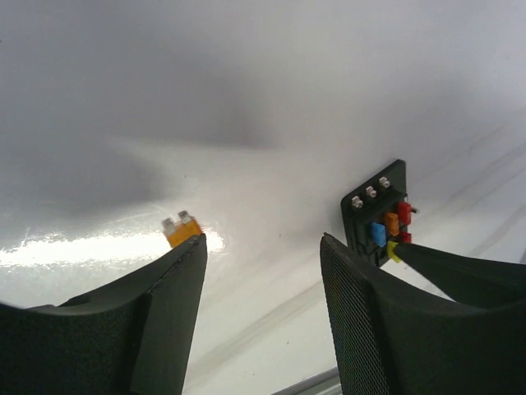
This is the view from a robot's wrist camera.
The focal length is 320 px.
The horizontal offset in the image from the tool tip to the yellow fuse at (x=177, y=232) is 4.1 cm to the left.
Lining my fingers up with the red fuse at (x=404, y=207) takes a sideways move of 11.4 cm to the right.
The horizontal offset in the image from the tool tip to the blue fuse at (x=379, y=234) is 9.2 cm to the right.
